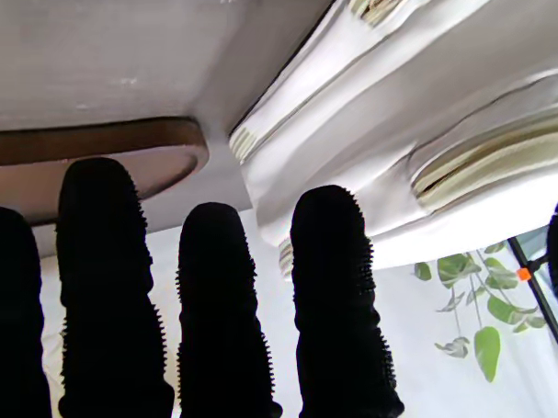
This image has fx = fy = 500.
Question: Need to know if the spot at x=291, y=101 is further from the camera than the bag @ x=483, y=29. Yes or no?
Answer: yes

